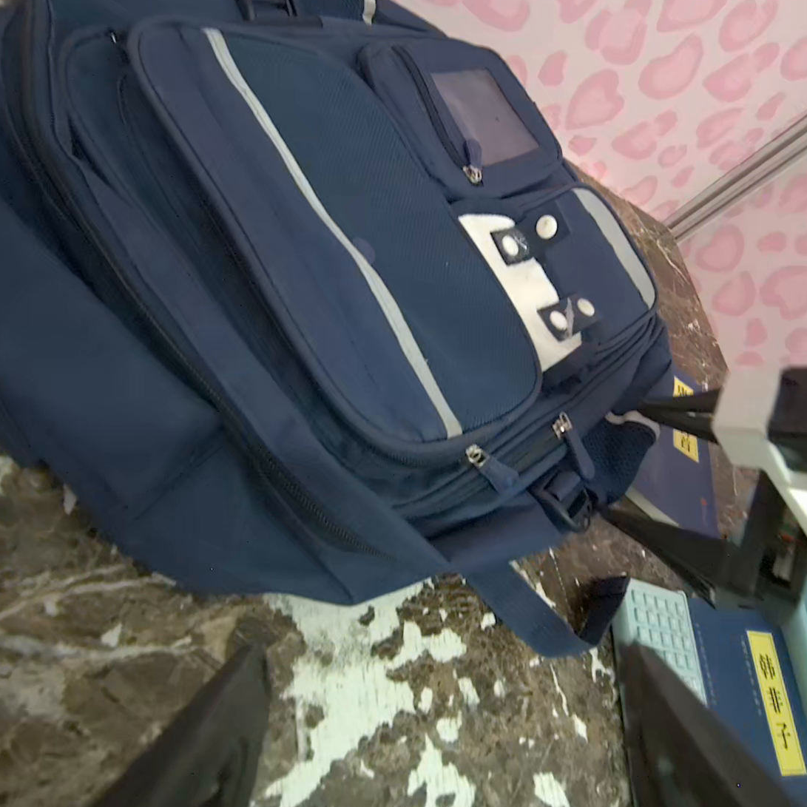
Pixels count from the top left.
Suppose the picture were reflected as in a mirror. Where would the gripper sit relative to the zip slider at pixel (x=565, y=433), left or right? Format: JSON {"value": "right"}
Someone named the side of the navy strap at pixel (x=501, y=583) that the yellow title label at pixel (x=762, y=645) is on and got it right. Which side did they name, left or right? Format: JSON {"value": "right"}
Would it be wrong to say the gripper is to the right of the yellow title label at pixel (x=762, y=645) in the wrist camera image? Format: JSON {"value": "yes"}
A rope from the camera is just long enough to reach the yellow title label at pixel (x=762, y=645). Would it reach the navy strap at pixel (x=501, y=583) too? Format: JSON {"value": "yes"}
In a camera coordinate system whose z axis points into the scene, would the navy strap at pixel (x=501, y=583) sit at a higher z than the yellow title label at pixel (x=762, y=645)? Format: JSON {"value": "no"}
